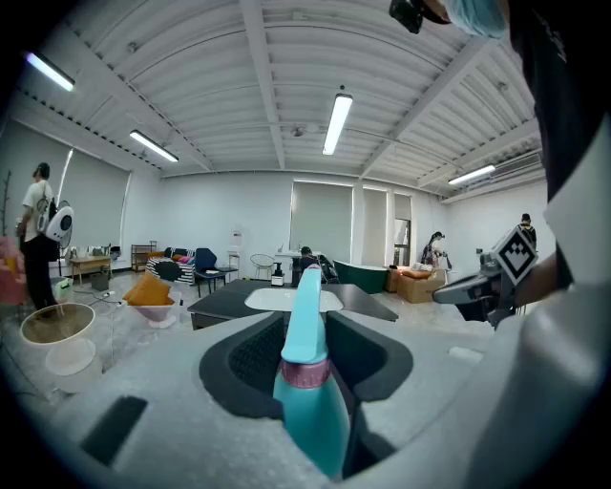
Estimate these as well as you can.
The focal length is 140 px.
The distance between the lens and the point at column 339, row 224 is 142.7 in.
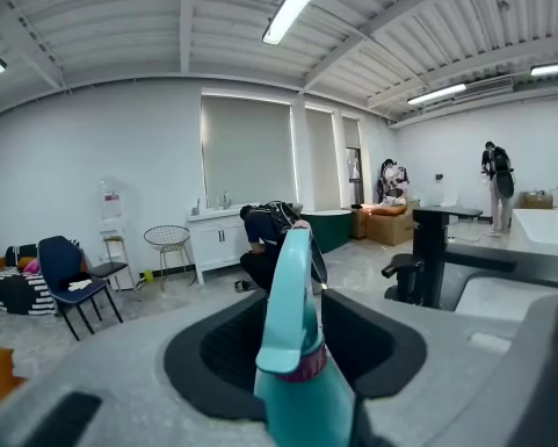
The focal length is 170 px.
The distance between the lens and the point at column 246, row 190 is 107.7 in.
